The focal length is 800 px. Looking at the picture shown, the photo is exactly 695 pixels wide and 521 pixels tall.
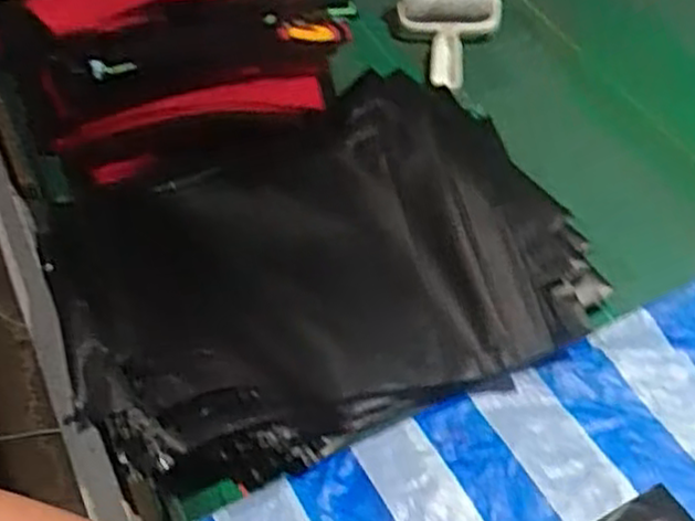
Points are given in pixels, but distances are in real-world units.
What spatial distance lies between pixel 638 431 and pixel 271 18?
1.628 ft

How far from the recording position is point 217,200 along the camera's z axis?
32.26 inches

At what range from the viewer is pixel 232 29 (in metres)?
0.774

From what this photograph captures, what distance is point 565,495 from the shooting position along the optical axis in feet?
2.027

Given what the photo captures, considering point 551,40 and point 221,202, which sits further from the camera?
point 551,40

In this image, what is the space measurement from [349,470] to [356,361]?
0.096 metres

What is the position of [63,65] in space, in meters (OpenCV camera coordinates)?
(-0.243, -0.164, 0.716)

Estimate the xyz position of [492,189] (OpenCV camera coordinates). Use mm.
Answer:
(132, -62, 745)

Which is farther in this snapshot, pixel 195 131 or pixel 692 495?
pixel 195 131

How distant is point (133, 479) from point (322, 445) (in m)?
0.149

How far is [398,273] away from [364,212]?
78 millimetres

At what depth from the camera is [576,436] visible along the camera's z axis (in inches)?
25.41

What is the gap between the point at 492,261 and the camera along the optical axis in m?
0.708

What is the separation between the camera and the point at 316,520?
0.609 m

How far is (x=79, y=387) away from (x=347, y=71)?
41.8 cm

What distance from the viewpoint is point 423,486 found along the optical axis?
24.60 inches

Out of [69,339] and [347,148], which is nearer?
[69,339]

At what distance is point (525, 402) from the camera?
2.188 ft

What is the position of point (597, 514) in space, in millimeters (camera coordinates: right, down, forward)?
(196, 200, 608)

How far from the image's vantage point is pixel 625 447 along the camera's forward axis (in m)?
0.640

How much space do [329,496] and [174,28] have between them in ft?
1.417

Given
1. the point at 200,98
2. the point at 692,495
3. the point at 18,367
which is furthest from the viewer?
the point at 18,367

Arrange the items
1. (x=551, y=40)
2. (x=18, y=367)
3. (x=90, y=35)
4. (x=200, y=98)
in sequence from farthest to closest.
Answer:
1. (x=18, y=367)
2. (x=551, y=40)
3. (x=200, y=98)
4. (x=90, y=35)
